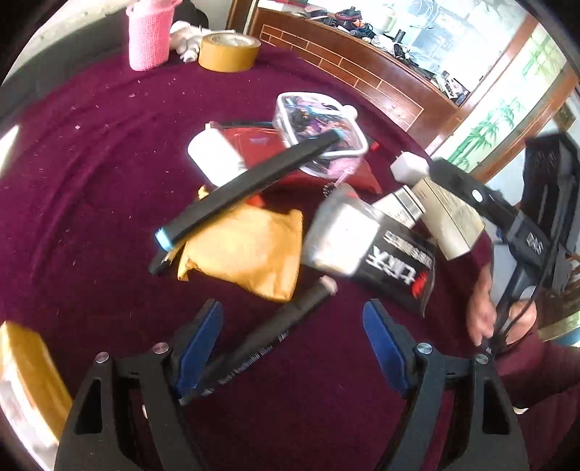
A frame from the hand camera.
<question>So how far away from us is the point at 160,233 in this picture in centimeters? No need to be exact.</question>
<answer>12</answer>
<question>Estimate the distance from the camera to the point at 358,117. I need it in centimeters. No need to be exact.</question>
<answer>31</answer>
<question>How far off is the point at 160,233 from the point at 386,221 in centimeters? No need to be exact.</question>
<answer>16</answer>
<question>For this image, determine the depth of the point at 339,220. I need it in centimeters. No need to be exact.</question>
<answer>15</answer>
